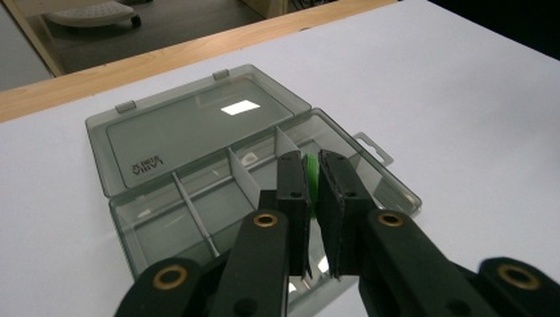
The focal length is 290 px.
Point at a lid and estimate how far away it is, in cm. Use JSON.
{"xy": [161, 130], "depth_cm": 29.1}
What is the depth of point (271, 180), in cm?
27.1
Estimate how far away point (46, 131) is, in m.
0.300
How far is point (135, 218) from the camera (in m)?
0.238
